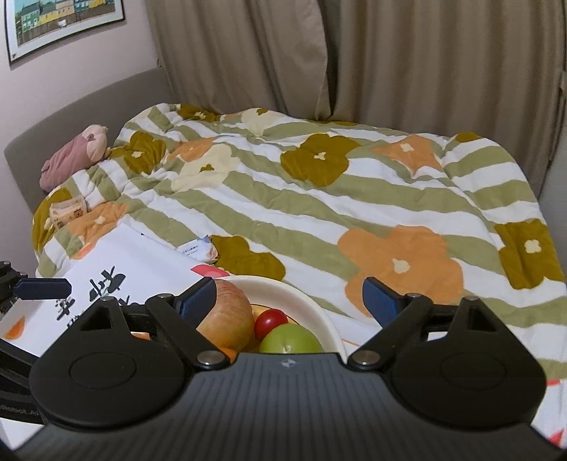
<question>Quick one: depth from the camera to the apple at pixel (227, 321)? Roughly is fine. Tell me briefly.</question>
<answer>20 cm.</answer>
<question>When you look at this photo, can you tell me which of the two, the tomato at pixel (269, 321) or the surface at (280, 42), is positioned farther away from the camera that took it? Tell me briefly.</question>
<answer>Farther: the surface at (280, 42)</answer>
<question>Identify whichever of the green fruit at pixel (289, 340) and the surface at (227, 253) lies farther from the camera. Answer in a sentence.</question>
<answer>The surface at (227, 253) is the farther one.</answer>
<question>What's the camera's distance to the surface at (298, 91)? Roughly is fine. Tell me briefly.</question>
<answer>Roughly 106 cm.</answer>
